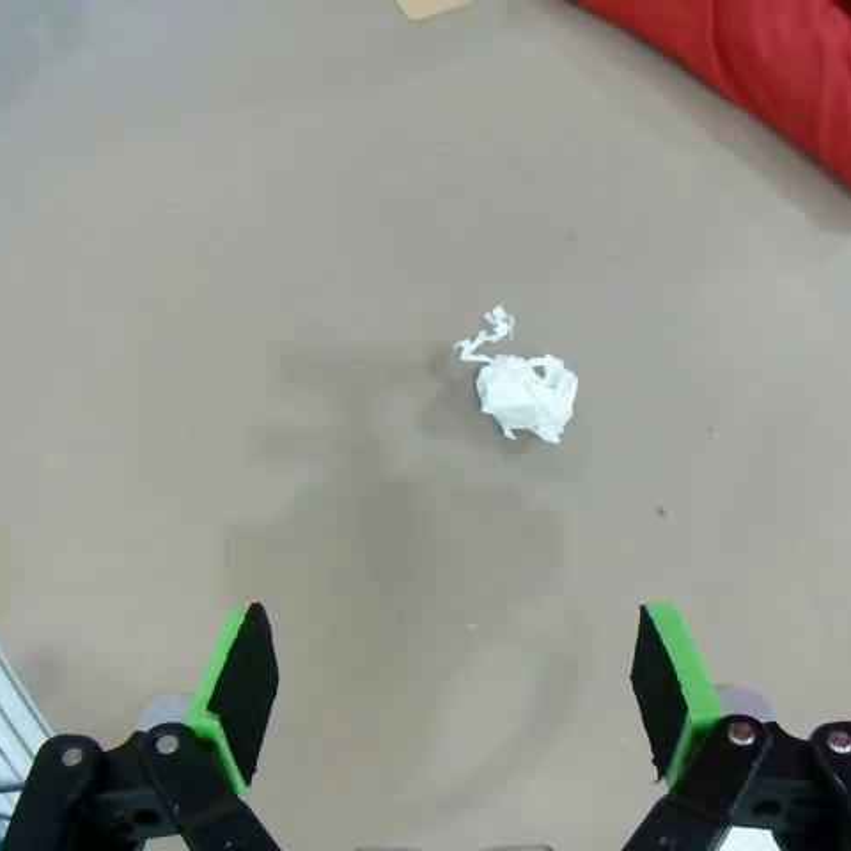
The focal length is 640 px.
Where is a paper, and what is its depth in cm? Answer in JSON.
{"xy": [525, 394], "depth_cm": 28.2}
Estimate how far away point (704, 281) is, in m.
0.328
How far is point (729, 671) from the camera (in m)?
0.331
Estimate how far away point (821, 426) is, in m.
0.342
